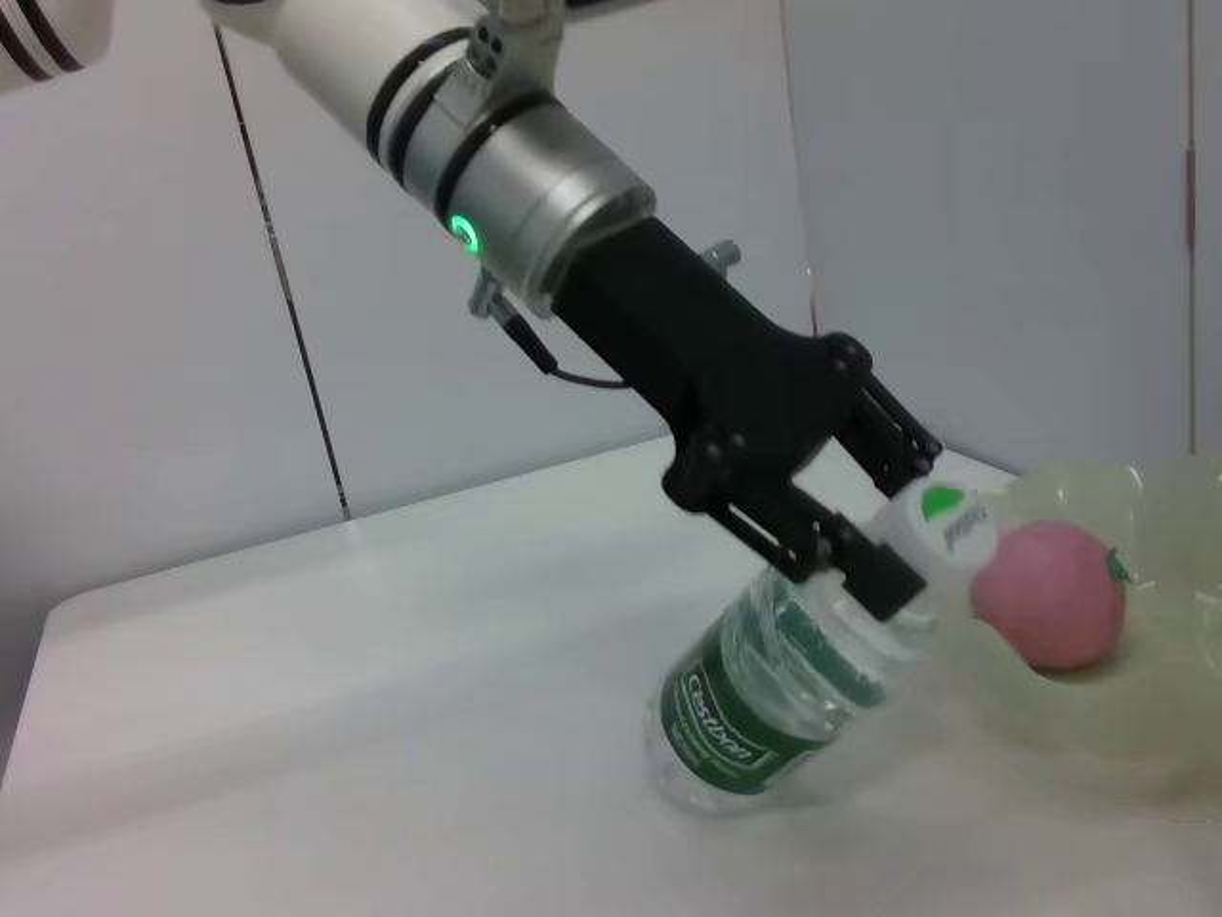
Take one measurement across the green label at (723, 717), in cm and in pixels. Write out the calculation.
Physical size ~ 5.4 cm
Endpoints: (681, 661), (770, 779)
Size in pixels = sqrt((770 - 681)**2 + (779 - 661)**2) = 148 px
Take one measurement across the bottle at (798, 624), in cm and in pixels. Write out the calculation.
Physical size ~ 6.0 cm
Endpoints: (754, 580), (878, 704)
Size in pixels = sqrt((878 - 754)**2 + (704 - 580)**2) = 175 px
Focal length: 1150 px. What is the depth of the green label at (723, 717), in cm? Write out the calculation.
Distance = focal length * physical size / size in pixels = 1150 * 5.4 / 148 = 42.0 cm
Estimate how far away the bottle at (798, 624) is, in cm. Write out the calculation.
Distance = focal length * physical size / size in pixels = 1150 * 6.0 / 175 = 39.4 cm
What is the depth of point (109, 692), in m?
0.656
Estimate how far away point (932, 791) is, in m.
0.454
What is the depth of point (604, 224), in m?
0.365
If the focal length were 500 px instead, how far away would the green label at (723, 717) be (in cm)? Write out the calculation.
Distance = focal length * physical size / size in pixels = 500 * 5.4 / 148 = 18.2 cm
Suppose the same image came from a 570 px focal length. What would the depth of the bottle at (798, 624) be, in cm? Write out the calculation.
Distance = focal length * physical size / size in pixels = 570 * 6.0 / 175 = 19.5 cm
